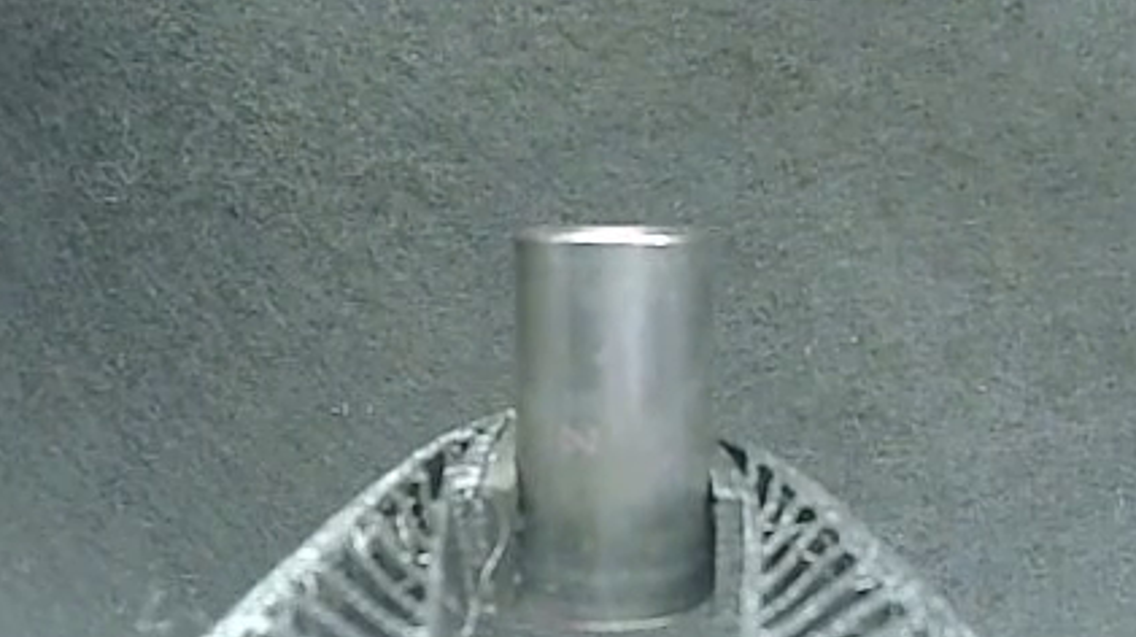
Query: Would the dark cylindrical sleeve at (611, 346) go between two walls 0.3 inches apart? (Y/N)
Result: N.
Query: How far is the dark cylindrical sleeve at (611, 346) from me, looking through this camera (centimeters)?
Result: 11.2 centimeters.
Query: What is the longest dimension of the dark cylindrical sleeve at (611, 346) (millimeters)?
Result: 38 millimeters.
